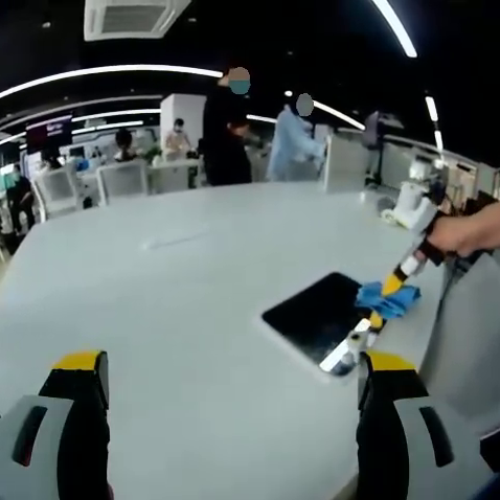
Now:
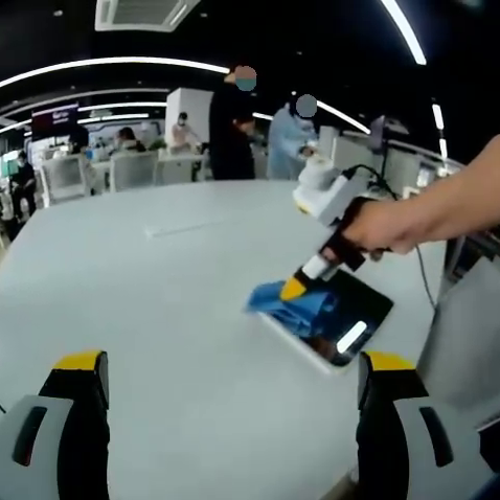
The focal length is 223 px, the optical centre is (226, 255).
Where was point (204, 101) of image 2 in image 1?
[197, 106]
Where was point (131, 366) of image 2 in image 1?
[134, 380]
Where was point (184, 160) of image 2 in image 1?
[180, 166]
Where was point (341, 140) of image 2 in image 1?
[336, 138]
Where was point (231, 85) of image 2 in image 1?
[225, 88]
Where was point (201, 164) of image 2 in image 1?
[197, 170]
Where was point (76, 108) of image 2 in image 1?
[70, 118]
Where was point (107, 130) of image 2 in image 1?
[102, 139]
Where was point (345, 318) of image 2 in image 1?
[345, 321]
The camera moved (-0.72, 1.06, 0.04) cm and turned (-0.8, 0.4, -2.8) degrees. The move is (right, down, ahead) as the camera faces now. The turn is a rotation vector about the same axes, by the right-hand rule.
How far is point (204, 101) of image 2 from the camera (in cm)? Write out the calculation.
Same point in image 1: (197, 106)
Lens distortion: too large to triangulate
Estimated depth ≈ 389.7 cm
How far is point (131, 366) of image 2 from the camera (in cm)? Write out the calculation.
Same point in image 1: (134, 380)
Lens distortion: too large to triangulate
Estimated depth ≈ 22.6 cm
